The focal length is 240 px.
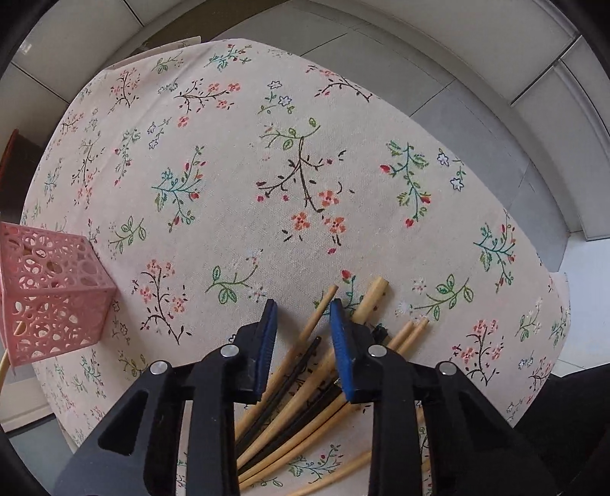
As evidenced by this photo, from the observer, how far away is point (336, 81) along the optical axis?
13.6 cm

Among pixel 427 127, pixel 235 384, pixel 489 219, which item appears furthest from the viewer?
pixel 427 127

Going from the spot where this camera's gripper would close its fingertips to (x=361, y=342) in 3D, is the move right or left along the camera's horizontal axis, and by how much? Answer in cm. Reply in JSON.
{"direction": "right", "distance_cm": 2.2}

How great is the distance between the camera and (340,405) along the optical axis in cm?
11.6

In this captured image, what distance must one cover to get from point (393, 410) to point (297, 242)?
0.097 metres

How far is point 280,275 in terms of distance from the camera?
128 millimetres

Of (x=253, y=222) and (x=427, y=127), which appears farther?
(x=427, y=127)

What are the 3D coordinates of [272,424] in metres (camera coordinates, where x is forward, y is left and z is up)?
(0.119, 0.021, -0.111)

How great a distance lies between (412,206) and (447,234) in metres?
0.029

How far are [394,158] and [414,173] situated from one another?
0.015 meters

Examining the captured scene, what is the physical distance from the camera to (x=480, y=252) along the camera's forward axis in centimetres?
12.2

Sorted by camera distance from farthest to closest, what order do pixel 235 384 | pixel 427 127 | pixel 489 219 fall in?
pixel 427 127
pixel 489 219
pixel 235 384

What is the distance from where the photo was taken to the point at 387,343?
122 mm

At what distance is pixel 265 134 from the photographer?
0.443ft

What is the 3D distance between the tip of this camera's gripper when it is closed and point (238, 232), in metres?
0.059

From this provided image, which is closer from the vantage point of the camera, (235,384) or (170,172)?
(235,384)

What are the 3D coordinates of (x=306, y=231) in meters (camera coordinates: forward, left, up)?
(0.129, -0.001, 0.010)

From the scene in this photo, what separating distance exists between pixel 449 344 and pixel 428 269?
5.2 centimetres

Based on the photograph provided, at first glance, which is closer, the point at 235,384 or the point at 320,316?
the point at 235,384

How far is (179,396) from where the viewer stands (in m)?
0.063

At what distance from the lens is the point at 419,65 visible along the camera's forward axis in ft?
1.352

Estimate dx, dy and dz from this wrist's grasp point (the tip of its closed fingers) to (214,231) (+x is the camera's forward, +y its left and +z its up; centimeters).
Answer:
(0.2, 5.4, 4.6)

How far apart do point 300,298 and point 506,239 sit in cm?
14.9

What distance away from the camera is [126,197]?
0.139 metres

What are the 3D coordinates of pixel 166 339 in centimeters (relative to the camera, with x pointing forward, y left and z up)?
(13.0, 9.4, -6.0)

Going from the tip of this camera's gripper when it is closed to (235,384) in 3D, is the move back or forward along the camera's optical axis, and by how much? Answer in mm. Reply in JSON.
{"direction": "back", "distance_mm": 63}

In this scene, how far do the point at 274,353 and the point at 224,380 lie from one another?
6.5cm
